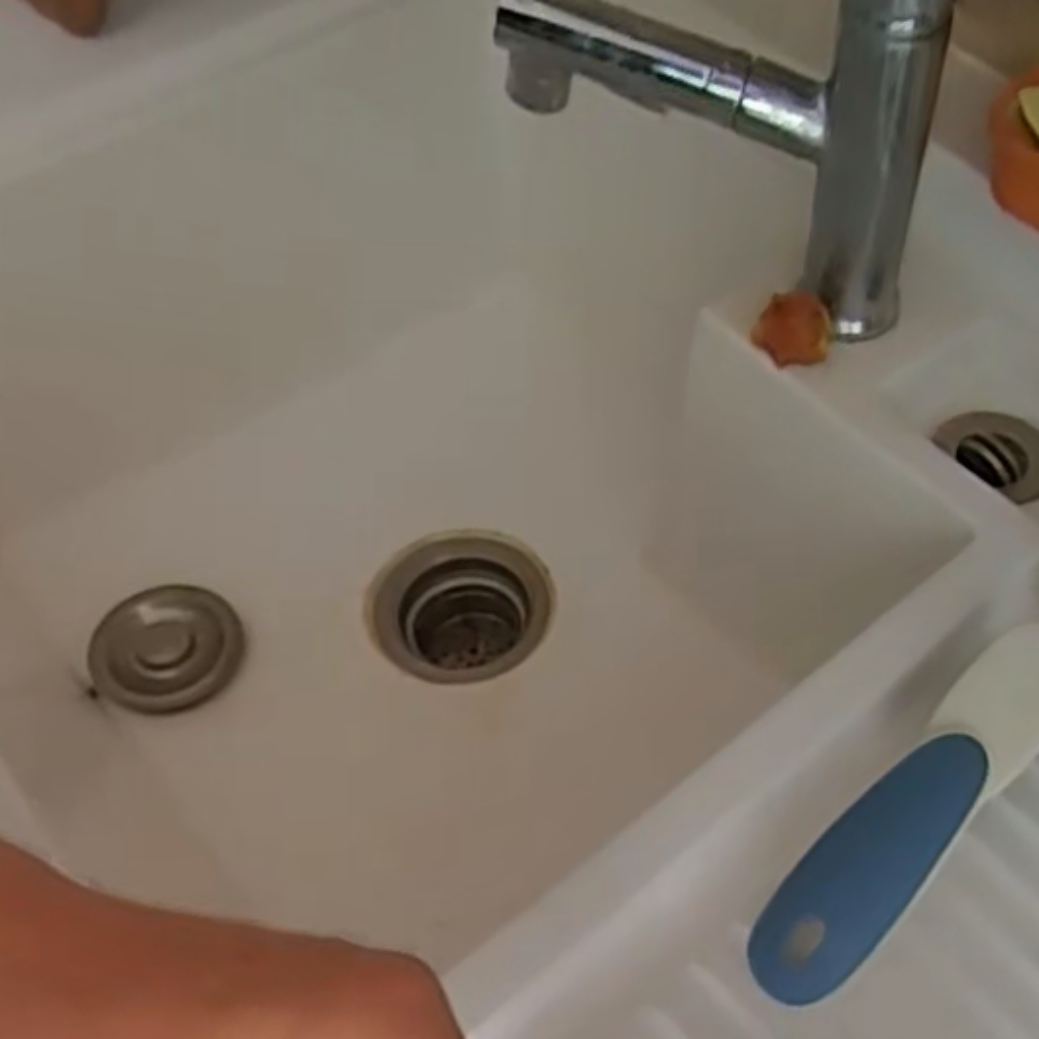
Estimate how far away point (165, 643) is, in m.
0.662
